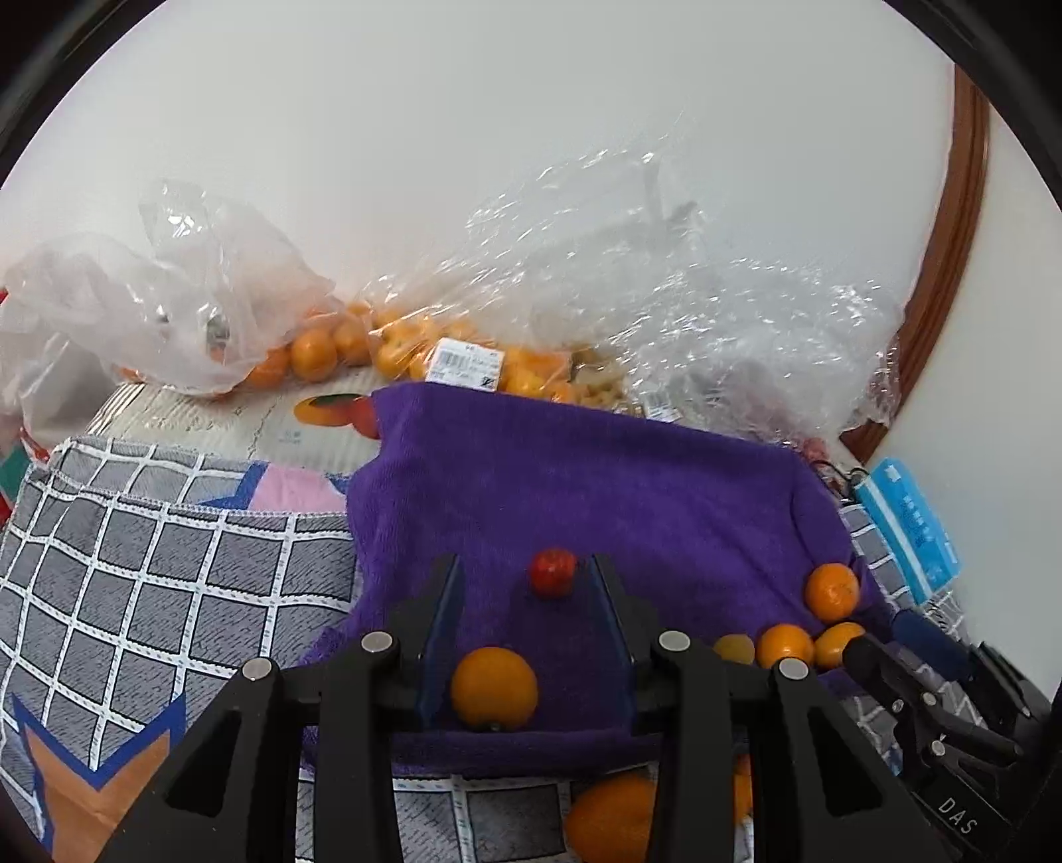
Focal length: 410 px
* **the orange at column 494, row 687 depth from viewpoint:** 5 inches
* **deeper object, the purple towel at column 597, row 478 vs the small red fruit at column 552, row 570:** the purple towel
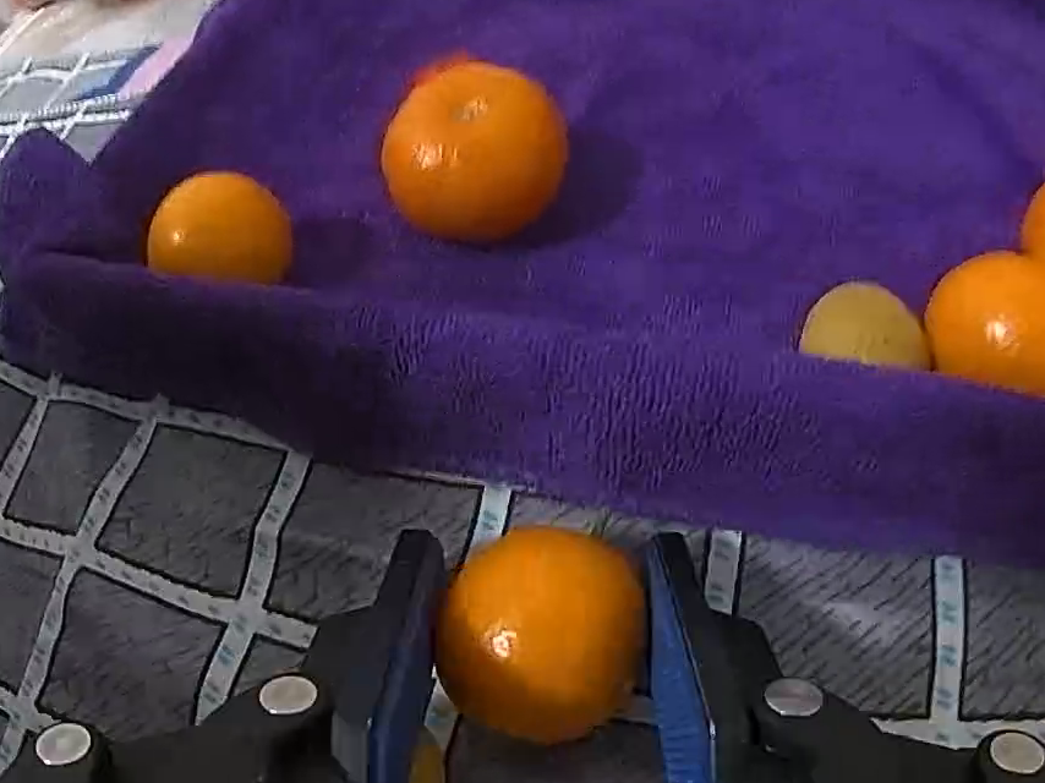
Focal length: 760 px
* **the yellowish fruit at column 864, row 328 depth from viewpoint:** 5 inches
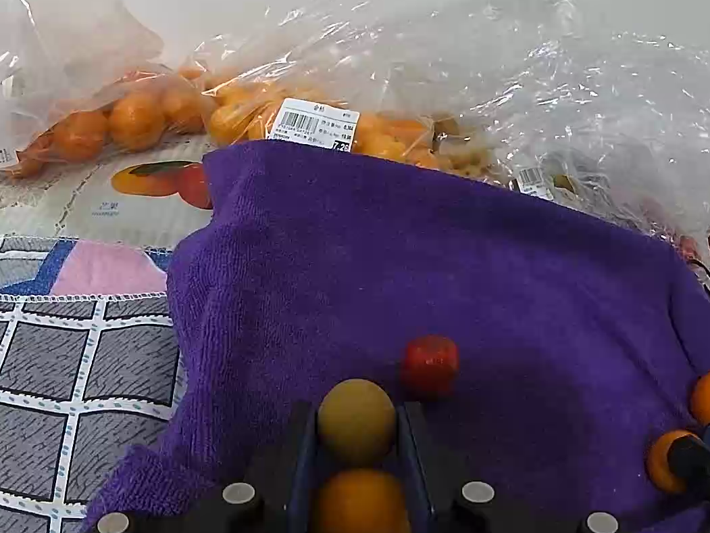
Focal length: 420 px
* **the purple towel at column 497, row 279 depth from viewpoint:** 9 inches
